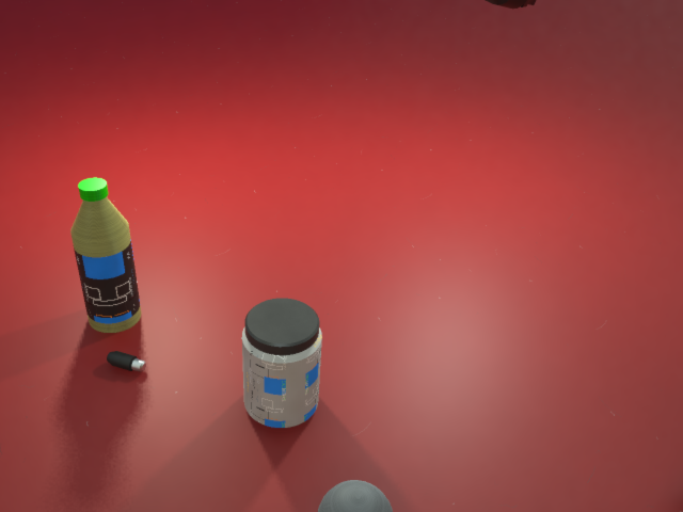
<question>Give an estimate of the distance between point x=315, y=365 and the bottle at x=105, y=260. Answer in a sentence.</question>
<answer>From point x=315, y=365 to the bottle at x=105, y=260 it is 271 millimeters.</answer>
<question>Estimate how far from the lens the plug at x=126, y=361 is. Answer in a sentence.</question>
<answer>The plug at x=126, y=361 lies at roughly 744 millimeters from the camera.</answer>
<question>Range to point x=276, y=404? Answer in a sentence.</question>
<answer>Point x=276, y=404 has a depth from the camera of 673 millimeters.</answer>
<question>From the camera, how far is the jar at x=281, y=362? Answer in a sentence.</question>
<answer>Seen from the camera, the jar at x=281, y=362 lies at a depth of 641 millimeters.</answer>
